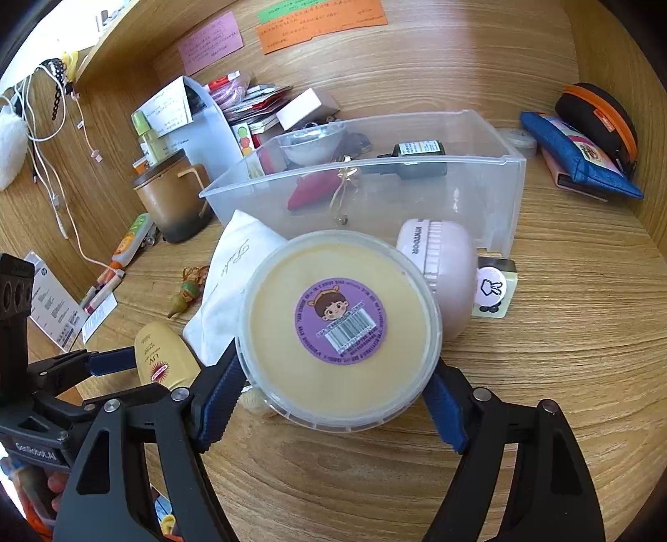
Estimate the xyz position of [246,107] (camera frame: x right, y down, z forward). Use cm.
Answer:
(-11.7, -23.7, 28.9)

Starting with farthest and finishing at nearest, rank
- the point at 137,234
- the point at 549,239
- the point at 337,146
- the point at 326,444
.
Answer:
the point at 137,234 → the point at 337,146 → the point at 549,239 → the point at 326,444

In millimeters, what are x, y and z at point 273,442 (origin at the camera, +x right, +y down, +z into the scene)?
(-30, 89, 114)

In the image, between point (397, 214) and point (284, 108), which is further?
point (284, 108)

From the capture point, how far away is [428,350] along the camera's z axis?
76 millimetres

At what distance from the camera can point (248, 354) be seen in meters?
0.075

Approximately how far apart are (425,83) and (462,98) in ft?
0.201

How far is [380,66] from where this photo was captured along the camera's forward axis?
0.292 m

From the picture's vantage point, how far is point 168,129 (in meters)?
0.287

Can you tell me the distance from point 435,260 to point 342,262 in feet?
0.138

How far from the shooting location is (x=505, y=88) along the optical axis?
244 millimetres

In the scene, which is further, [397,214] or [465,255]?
[397,214]

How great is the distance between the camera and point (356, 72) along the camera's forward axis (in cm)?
30.9

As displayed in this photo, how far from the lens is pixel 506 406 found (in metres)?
0.062

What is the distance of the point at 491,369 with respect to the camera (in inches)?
4.41

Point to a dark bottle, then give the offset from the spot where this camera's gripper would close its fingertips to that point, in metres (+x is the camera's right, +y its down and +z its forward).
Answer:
(422, 169), offset (0.055, -0.102, 0.011)

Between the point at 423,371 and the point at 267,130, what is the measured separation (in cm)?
37.9

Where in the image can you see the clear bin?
(480,196)

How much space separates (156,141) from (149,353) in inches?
14.75
